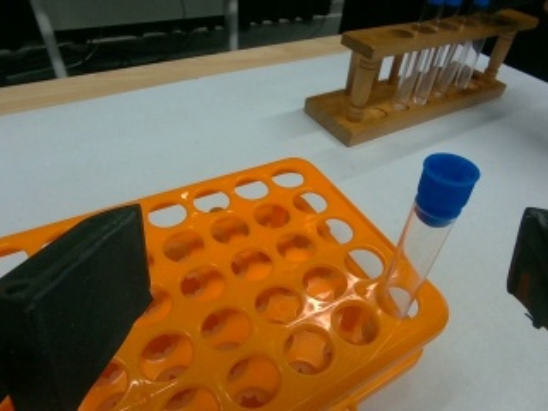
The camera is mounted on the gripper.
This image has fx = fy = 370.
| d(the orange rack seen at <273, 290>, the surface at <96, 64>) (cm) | 194.5 |
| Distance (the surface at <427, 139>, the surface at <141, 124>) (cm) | 25.7 |
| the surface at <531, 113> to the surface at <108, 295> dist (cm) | 46.4 |
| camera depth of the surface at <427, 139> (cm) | 33.9 |
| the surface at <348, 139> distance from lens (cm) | 31.7 |
